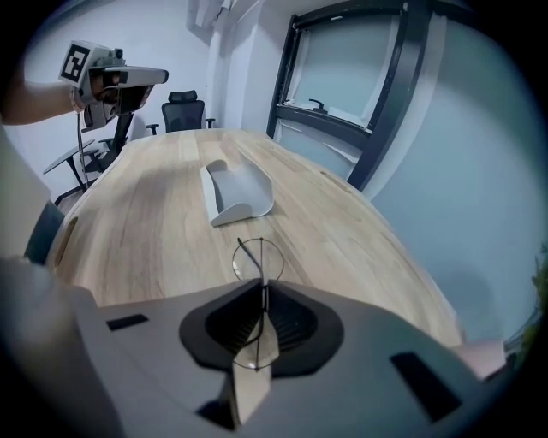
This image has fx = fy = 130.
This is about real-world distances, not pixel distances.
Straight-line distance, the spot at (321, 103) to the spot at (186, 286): 1.055 m.
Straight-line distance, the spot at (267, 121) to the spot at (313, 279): 1.285 m.
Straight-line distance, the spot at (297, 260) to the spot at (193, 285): 0.127 m.
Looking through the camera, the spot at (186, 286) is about 0.114 m away.
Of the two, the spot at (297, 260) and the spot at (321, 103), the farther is the spot at (321, 103).
